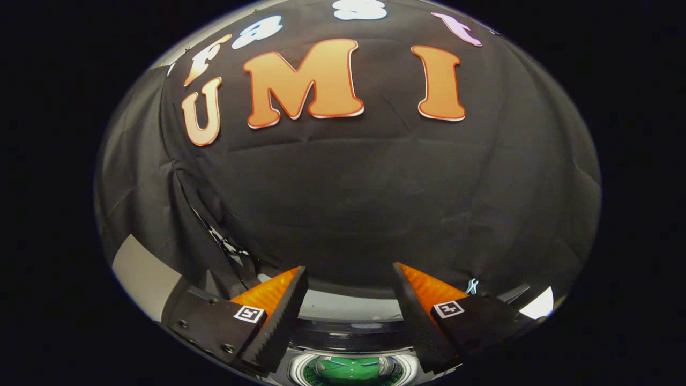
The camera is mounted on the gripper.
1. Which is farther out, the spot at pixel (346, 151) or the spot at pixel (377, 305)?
Farther: the spot at pixel (377, 305)
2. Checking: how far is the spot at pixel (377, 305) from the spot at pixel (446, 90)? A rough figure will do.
120 cm or so.
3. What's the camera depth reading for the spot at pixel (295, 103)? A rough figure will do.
Roughly 44 cm.
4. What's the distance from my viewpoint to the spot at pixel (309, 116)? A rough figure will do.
That's 46 cm.
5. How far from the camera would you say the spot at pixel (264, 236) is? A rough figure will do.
It's roughly 79 cm from the lens.
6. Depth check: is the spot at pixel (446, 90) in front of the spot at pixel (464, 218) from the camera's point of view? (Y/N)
Y
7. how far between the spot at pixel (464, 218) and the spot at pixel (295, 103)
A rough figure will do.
That's roughly 78 cm.
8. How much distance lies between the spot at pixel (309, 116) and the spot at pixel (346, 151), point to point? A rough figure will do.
It's about 18 cm.
